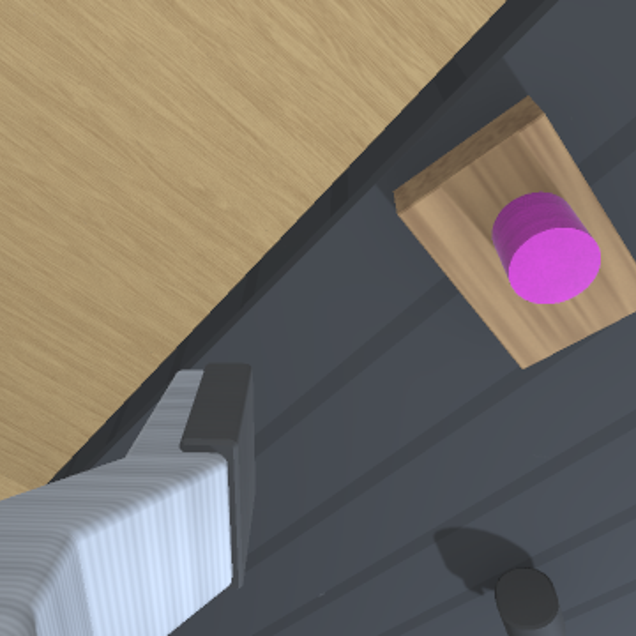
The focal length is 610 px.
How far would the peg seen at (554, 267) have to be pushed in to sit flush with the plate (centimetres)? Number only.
2.0
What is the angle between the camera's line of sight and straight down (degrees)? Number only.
35
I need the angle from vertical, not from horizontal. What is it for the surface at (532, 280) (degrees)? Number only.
90
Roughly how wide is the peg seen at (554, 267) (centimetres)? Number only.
2.2
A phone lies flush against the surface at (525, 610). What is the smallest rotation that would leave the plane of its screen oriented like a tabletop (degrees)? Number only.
90
